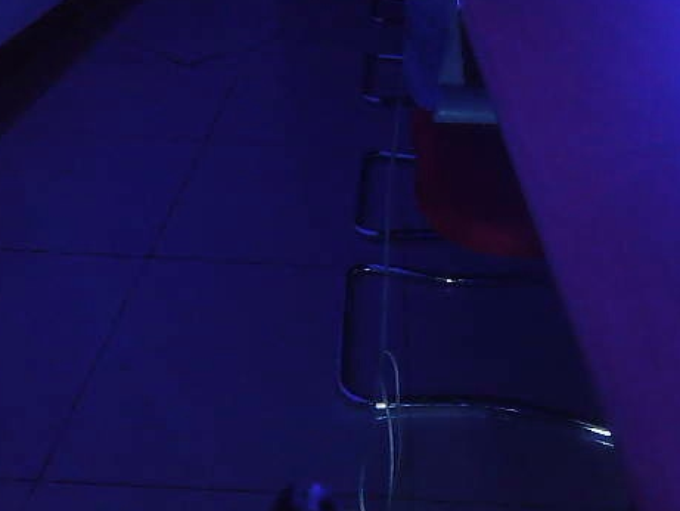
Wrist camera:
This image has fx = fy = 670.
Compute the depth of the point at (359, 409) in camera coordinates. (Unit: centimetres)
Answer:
129 centimeters.
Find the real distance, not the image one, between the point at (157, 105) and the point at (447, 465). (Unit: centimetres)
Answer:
168 centimeters.
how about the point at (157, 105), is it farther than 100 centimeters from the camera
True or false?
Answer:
True.
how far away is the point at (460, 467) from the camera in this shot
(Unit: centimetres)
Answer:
119 centimeters.
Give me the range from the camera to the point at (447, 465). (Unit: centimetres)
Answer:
119 centimeters.
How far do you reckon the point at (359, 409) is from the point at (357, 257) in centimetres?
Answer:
48 centimeters.
